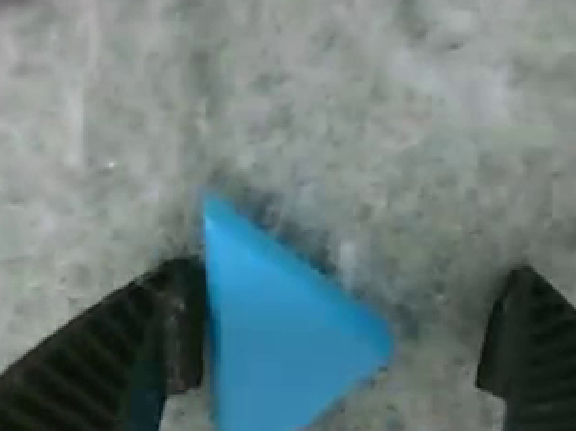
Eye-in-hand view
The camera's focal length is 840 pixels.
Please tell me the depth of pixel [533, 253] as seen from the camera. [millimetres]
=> Roughly 117 mm.
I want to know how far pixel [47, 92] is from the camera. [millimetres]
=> The depth is 102 mm.
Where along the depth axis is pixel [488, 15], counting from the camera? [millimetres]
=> It's 101 mm away.
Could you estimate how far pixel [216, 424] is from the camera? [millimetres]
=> It's about 119 mm away.
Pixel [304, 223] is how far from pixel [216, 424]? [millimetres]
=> The distance is about 31 mm.
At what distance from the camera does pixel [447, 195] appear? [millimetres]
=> About 112 mm from the camera.
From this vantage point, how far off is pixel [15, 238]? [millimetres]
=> 112 mm from the camera.
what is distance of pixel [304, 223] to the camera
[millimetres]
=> I'd say 113 mm.
